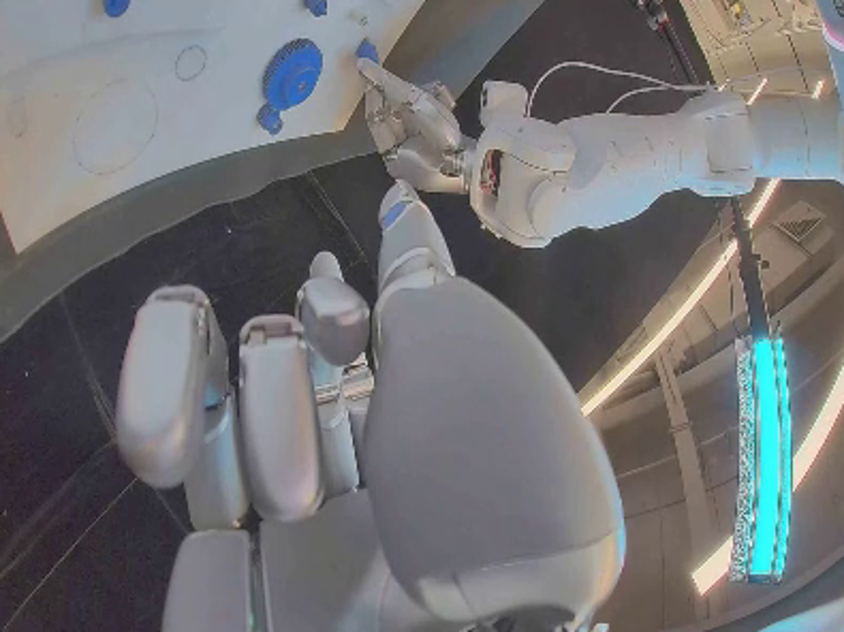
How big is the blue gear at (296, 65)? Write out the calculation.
Physical span: about 5.7 cm
Opposite edges: (276, 107), (309, 40)
Apparent span = sqrt((309 - 276)^2 + (107 - 40)^2) = 75 px
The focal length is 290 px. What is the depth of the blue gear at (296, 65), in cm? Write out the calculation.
Depth = focal length * physical span / apparent span = 290 * 5.7 / 75 = 22.0 cm
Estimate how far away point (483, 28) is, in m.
0.425
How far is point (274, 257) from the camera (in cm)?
83.0
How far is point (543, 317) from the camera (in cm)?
107.8
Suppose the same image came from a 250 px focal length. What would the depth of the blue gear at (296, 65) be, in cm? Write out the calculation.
Depth = focal length * physical span / apparent span = 250 * 5.7 / 75 = 19.0 cm
